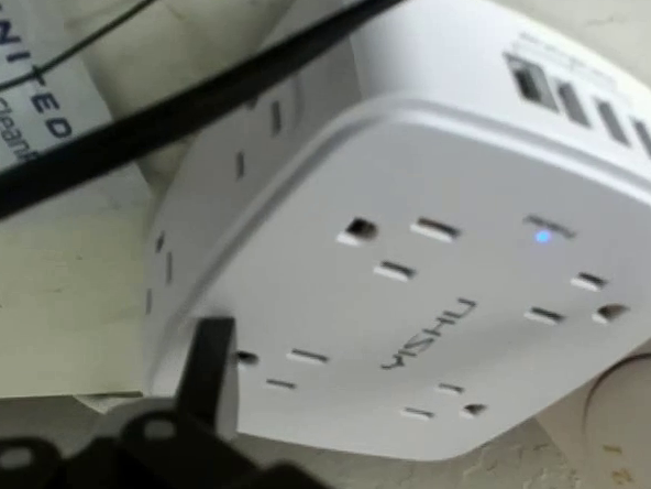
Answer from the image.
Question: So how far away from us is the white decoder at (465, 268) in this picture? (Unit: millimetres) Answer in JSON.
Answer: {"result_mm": 148}

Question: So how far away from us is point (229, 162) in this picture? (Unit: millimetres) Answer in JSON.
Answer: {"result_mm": 150}

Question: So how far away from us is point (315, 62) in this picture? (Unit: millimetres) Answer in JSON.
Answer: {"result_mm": 133}

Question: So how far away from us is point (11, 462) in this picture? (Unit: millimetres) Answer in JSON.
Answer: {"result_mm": 105}

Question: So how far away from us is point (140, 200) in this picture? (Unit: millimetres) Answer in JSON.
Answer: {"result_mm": 184}

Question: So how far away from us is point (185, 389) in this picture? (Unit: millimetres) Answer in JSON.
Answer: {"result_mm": 129}

